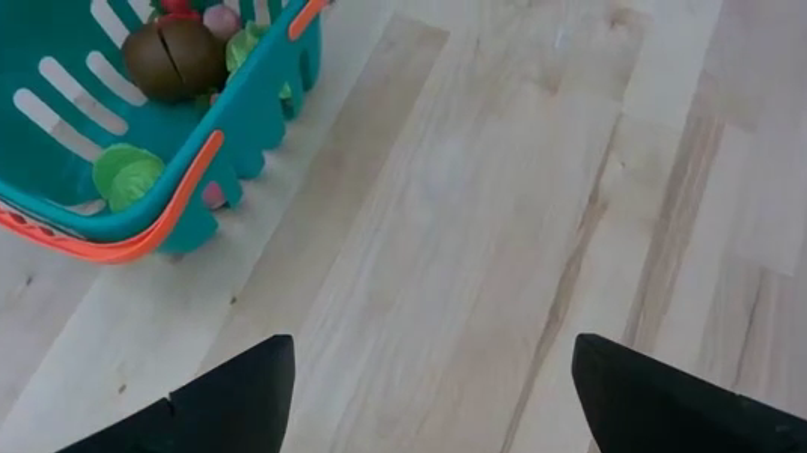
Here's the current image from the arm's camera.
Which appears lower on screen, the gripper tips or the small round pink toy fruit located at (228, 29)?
the gripper tips
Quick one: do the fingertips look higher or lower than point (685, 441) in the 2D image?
higher
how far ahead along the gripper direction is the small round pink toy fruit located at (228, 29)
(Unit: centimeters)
~28.7 cm
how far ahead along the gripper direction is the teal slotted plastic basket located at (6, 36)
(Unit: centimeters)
~21.0 cm
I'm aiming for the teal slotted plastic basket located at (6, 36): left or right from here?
left
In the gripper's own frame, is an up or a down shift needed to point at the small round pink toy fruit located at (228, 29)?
up
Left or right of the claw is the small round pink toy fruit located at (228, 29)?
left
